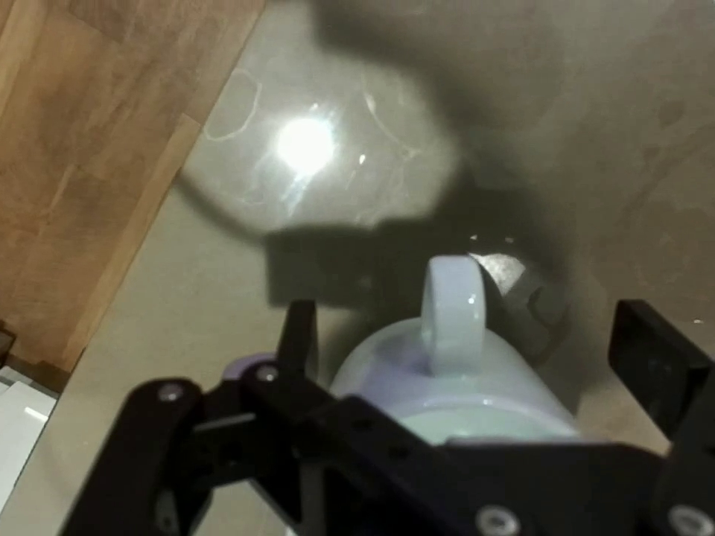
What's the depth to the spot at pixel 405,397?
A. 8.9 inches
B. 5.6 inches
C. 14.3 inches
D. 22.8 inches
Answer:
B. 5.6 inches
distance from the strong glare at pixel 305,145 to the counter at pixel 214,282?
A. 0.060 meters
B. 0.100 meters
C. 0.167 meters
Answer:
A. 0.060 meters
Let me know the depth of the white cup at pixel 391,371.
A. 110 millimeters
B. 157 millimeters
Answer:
B. 157 millimeters
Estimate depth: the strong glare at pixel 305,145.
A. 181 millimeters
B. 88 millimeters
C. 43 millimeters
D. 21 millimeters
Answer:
A. 181 millimeters
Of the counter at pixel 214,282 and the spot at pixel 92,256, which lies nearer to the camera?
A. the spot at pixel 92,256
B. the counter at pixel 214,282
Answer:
B. the counter at pixel 214,282
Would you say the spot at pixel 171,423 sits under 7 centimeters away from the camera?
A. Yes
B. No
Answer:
B. No
